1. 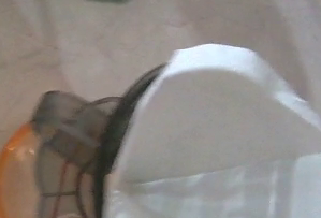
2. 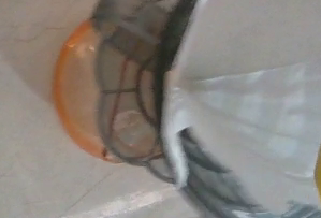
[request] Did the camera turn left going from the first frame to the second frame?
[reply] Yes.
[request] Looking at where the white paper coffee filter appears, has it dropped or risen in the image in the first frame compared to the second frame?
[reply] Dropped.
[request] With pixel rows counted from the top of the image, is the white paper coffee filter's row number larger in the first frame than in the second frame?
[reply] Yes.
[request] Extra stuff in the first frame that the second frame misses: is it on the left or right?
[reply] Right.
